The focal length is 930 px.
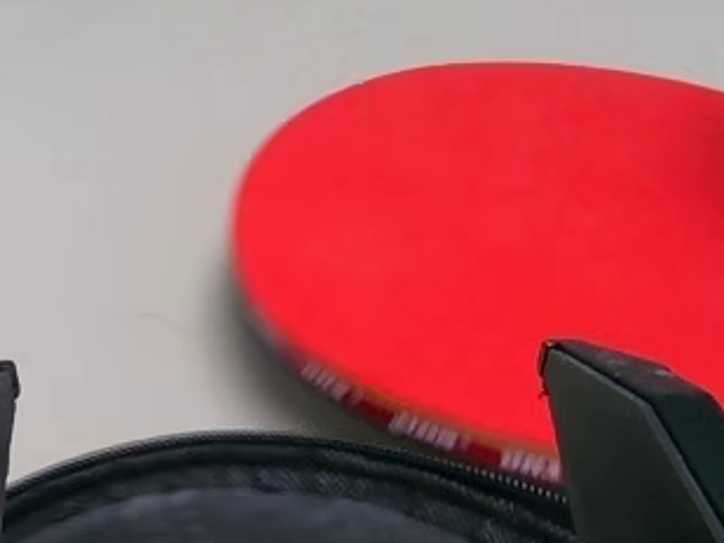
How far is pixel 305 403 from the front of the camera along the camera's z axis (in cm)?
26.0

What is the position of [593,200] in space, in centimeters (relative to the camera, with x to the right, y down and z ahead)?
(6.3, -1.9, 27.1)

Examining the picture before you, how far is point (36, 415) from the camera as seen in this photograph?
253 millimetres

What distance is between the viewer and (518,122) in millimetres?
290

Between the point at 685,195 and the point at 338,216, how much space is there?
0.096 metres

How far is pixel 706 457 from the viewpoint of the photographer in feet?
0.317

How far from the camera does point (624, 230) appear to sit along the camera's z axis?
26.4cm

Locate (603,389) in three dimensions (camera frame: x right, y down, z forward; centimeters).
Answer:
(2.8, 1.4, 11.3)

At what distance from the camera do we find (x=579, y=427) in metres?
0.118

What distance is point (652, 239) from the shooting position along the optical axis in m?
0.262

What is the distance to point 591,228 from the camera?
10.39 inches

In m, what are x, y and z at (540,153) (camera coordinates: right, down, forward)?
(0.050, -0.034, 0.283)

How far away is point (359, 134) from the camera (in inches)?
11.12
